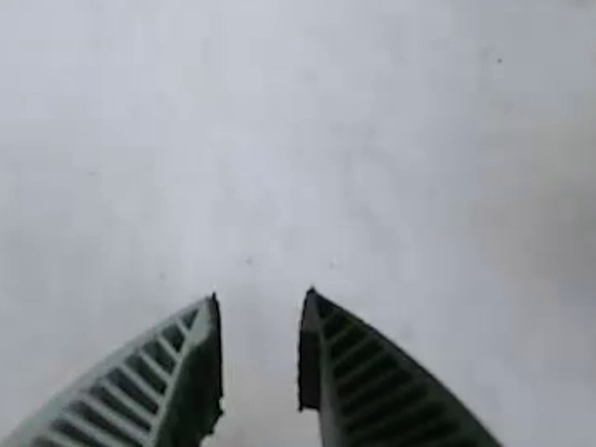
### depth of the point at (183, 144)
(in cm) Roughly is fine.
Around 21 cm

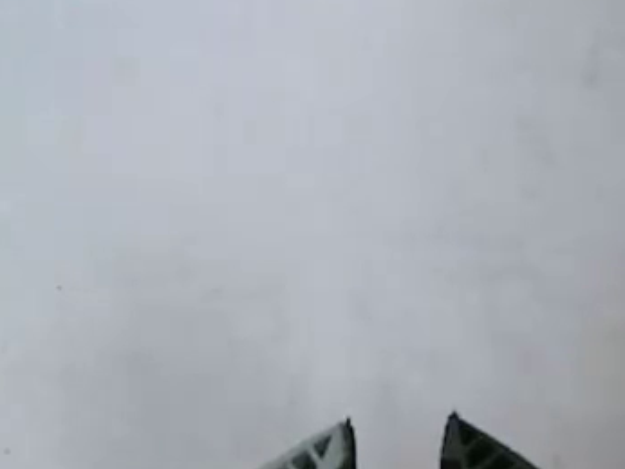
### depth of the point at (580, 419)
(in cm) Roughly is fine.
Around 18 cm

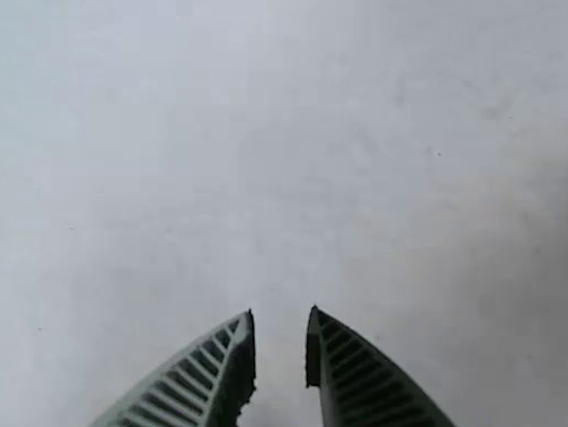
### depth of the point at (531, 365)
(in cm) Roughly is fine.
Around 17 cm

